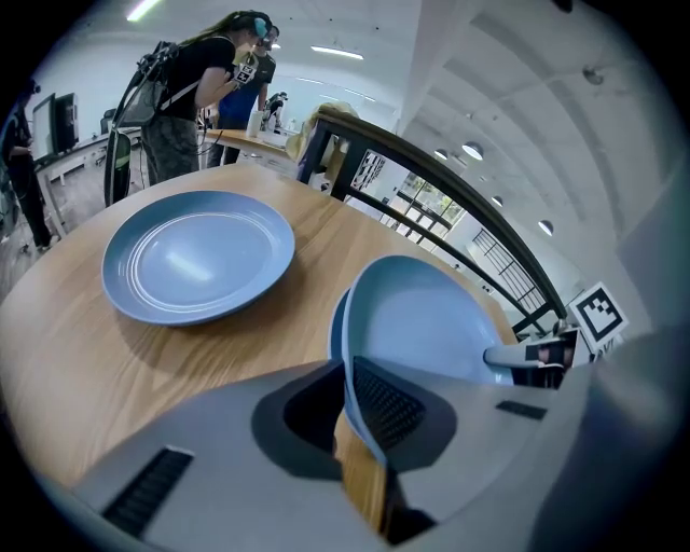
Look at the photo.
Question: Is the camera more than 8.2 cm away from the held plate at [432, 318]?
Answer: yes

